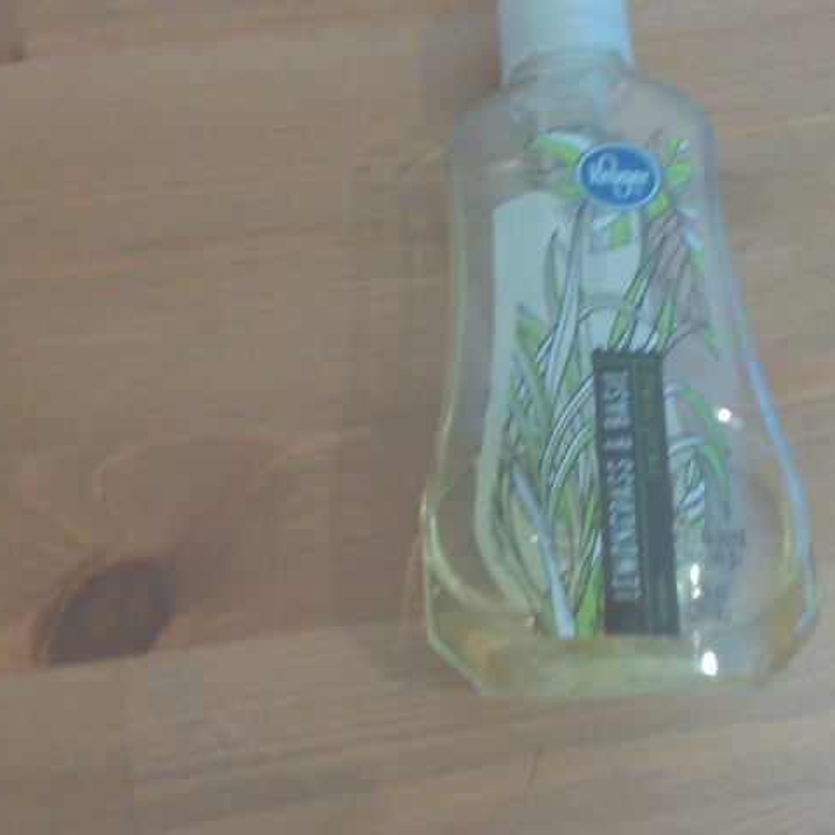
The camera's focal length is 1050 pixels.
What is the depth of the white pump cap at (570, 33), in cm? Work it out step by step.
Physical span ≈ 2.6 cm
Edge pixels: (502, 40), (628, 28)
Span in pixels = √((628 - 502)² + (40 - 28)²) = 127 px
Distance from the camera = focal length × physical span / span in pixels = 1050 × 2.6 / 127 = 21.5 cm
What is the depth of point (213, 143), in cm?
23.8
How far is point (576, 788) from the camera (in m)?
0.215
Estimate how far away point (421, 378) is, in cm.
23.0
